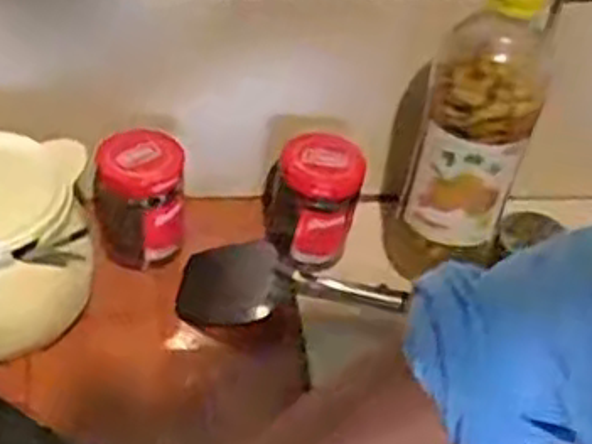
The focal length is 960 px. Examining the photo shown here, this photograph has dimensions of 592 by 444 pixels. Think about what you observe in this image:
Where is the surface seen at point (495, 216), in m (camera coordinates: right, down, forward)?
(0.156, -0.004, 0.760)

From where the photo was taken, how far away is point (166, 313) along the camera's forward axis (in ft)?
2.48

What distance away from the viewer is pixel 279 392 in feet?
2.50

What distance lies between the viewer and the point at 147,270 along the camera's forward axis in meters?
0.75

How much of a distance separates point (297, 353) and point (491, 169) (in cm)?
20.7

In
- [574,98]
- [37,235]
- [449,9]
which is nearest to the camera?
[37,235]

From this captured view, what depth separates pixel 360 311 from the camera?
772 mm

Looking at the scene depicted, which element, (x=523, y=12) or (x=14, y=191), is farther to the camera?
(x=523, y=12)

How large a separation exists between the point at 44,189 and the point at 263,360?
0.23 metres

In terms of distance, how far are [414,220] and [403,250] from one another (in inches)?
1.68

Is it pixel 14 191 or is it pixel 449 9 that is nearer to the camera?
pixel 14 191

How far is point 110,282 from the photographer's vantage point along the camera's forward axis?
0.74 metres

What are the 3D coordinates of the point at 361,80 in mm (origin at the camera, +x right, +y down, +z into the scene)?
(54, -117, 800)

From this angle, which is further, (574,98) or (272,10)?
(574,98)

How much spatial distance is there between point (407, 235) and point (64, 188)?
0.968 feet

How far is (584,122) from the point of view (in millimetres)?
895

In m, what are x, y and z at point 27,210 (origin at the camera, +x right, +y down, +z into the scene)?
(-0.176, -0.008, 0.624)

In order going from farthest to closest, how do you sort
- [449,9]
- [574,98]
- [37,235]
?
[574,98]
[449,9]
[37,235]

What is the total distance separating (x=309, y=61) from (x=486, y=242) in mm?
207

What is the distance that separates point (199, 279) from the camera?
0.76 m

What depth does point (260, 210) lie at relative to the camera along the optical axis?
79.4 centimetres

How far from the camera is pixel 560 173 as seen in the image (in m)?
0.96

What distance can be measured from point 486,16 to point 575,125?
0.20m
